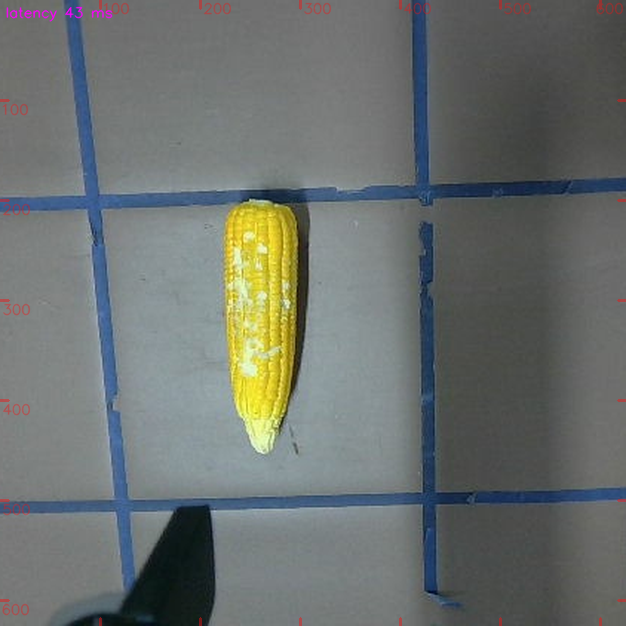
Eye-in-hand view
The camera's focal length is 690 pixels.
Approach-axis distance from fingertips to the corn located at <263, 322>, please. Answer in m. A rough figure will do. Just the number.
0.30
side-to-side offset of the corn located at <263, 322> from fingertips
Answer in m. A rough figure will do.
0.08 to the left
